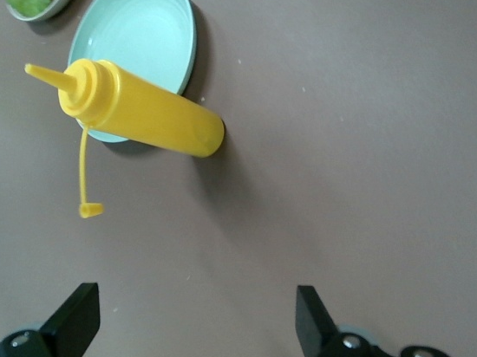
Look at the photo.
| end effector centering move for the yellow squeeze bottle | 0.06 meters to the left, 0.10 meters up |
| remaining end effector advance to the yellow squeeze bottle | 0.06 meters |
